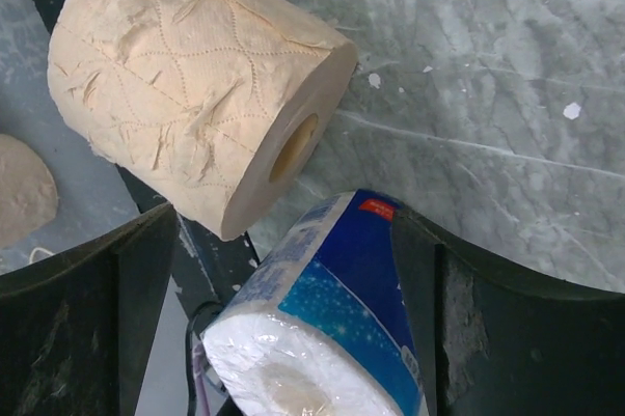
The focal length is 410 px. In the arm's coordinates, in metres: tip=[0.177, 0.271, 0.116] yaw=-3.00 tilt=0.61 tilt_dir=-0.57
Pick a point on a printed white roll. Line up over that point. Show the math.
Printed white roll: at (311, 340)
Where the gripper would land: (381, 115)
Gap right in the picture ~ 0.012 m (measured parallel to the ground, though from here the point appears left of the landing spot)
Gap up in the picture ~ -0.059 m
Picture right, in the arm's axes = (cos(yaw), sin(yaw)) = (cos(-3.00), sin(-3.00)) = (-0.990, -0.141)
Picture up, in the arm's axes = (-sin(yaw), cos(yaw)) = (0.141, -0.990)
Move = gap right * picture right + gap up * picture up = 0.012 * (-0.990, -0.141) + (-0.059) * (0.141, -0.990) = (-0.020, 0.057) m
New position = tip + move = (0.177, 0.271) + (-0.020, 0.057) = (0.157, 0.328) m
Distance to move = sqrt((-0.020)**2 + 0.057**2) = 0.060 m
Lined up before moving (within 0.02 m)? 0.060 >= 0.02, so no
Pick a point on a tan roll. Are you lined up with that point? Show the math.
Tan roll: at (192, 76)
Where the gripper would land: (381, 115)
Gap right in the picture ~ -0.050 m
Gap up in the picture ~ 0.040 m
Picture right, in the arm's axes = (cos(yaw), sin(yaw)) = (cos(-3.00), sin(-3.00)) = (-0.990, -0.141)
Picture up, in the arm's axes = (-sin(yaw), cos(yaw)) = (0.141, -0.990)
Move = gap right * picture right + gap up * picture up = -0.050 * (-0.990, -0.141) + 0.040 * (0.141, -0.990) = (0.055, -0.033) m
New position = tip + move = (0.177, 0.271) + (0.055, -0.033) = (0.232, 0.238) m
Distance to move = sqrt(0.055**2 + (-0.033)**2) = 0.064 m
Lined up (within 0.02 m)? 0.064 >= 0.02, so no
